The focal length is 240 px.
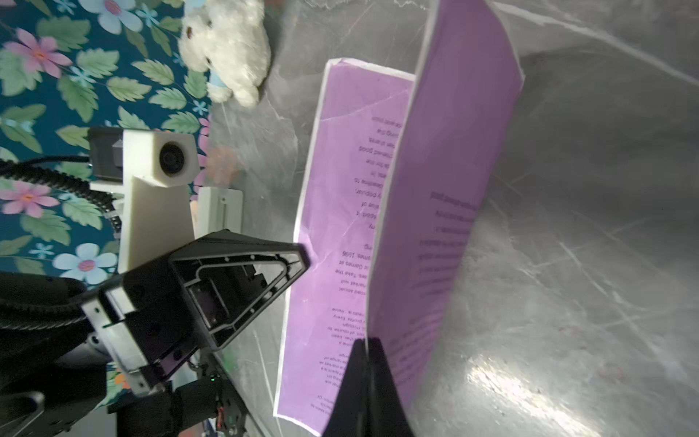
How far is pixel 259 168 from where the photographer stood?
16.72 inches

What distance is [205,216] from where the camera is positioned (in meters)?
0.432

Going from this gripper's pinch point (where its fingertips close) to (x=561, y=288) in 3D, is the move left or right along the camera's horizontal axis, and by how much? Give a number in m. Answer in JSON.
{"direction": "right", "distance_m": 0.128}

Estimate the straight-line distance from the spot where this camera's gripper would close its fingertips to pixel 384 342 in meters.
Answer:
0.015

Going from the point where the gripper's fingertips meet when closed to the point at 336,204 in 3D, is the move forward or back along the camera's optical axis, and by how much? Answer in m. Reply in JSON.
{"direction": "forward", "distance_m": 0.051}

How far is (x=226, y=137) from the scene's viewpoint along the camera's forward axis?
1.747ft

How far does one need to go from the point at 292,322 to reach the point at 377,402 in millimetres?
118

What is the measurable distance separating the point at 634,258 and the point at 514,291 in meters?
0.064

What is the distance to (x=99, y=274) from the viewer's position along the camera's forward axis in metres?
0.551

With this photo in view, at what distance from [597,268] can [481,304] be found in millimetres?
72

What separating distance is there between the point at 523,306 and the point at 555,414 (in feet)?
0.203

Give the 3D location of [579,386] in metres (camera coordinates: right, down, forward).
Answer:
(0.133, 0.099, 0.148)

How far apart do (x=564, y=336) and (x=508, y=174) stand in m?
0.104

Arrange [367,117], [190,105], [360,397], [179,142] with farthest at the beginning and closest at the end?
[190,105]
[179,142]
[367,117]
[360,397]

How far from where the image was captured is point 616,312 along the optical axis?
14.0cm

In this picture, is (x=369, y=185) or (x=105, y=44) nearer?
(x=369, y=185)

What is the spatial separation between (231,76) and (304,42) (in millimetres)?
126

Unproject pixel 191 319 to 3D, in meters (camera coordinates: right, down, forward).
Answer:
(-0.106, 0.063, 0.154)

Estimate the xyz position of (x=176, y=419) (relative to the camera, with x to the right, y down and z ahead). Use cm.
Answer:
(-29.4, 30.8, 38.9)

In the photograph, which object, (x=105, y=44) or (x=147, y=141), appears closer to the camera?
(x=147, y=141)

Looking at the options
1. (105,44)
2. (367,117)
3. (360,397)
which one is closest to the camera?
(360,397)

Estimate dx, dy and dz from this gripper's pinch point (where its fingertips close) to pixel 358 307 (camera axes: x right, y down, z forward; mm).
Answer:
(-2, 7, 64)

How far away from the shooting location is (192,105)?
627 millimetres

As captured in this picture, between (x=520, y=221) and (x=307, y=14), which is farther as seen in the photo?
(x=307, y=14)

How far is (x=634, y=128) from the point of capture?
5.50 inches

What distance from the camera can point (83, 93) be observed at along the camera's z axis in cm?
48.6

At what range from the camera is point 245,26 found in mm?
353
